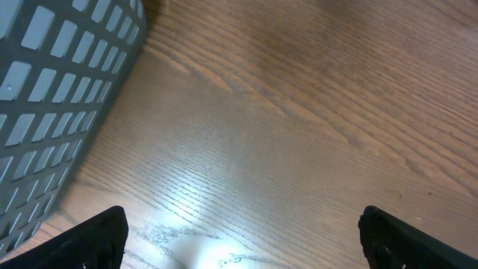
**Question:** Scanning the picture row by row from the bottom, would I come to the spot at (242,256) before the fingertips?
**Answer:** Yes.

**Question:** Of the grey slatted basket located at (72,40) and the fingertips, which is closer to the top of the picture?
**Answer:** The grey slatted basket located at (72,40) is closer to the top edge than the fingertips.

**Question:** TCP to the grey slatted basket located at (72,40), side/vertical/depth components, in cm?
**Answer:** About 12.4 centimetres left, 5.7 centimetres up and 11.8 centimetres forward.

